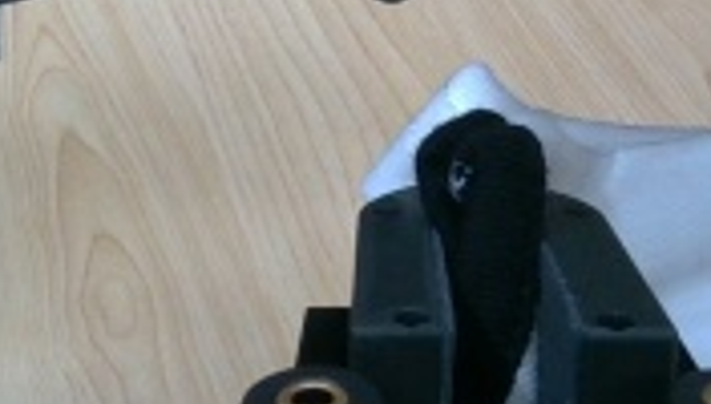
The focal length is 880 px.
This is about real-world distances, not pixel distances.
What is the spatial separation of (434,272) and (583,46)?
279mm

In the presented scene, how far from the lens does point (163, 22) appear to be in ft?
1.262

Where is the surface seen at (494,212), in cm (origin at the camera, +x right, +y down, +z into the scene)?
(1.5, 0.1, 9.1)

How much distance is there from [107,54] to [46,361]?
0.147 m

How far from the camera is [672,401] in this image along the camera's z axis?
0.069m

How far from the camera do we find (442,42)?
1.162 feet

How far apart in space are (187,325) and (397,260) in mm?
205

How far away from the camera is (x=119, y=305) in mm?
290

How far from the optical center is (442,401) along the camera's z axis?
0.249ft

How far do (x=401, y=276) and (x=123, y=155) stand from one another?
0.267 meters

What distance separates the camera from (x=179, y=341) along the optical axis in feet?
0.915

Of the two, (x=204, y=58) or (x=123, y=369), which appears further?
(x=204, y=58)

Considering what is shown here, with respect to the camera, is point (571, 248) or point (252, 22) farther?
point (252, 22)

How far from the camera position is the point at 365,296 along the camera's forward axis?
0.081 m

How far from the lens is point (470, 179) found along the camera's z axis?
0.093m

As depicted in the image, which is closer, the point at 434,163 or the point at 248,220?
the point at 434,163

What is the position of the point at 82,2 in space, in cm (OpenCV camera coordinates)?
(-12.2, -9.0, 40.1)

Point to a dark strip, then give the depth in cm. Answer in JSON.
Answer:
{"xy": [490, 220], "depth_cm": 9.1}
